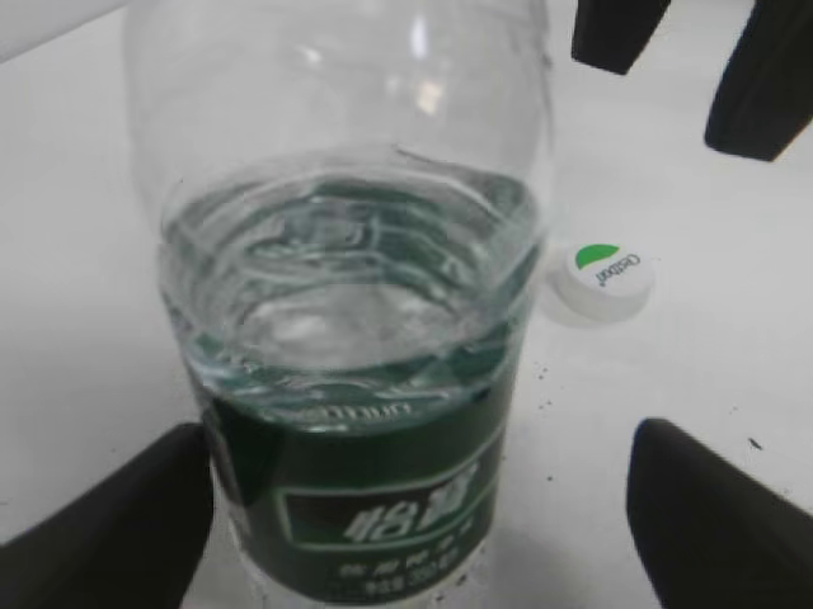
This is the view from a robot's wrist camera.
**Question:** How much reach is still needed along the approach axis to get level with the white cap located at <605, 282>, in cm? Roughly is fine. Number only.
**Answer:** 10

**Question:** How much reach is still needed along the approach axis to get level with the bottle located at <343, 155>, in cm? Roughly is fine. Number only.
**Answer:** 20

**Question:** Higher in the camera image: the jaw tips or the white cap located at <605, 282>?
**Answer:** the white cap located at <605, 282>

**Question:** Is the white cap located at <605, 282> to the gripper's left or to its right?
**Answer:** right

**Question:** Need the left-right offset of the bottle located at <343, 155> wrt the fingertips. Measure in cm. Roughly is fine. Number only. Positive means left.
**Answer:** +3

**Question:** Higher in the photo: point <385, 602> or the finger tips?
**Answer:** the finger tips

